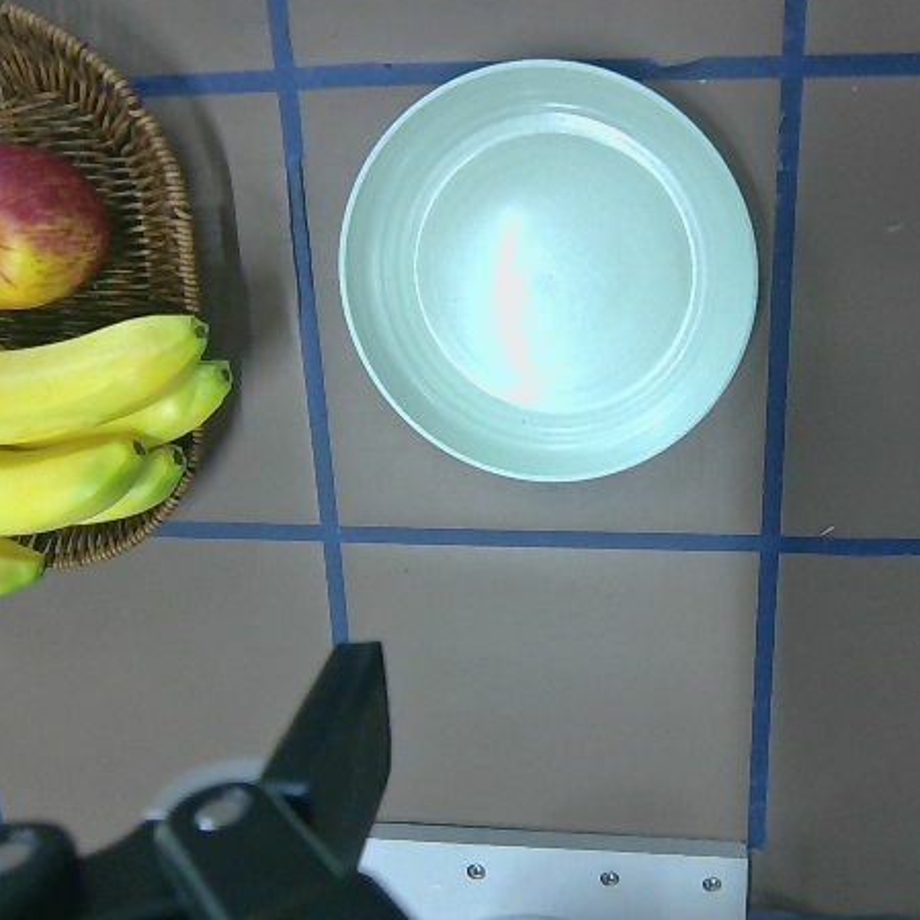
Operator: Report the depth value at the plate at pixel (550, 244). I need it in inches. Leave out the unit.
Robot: 18.3
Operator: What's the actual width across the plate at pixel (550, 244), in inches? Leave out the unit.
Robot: 7.8
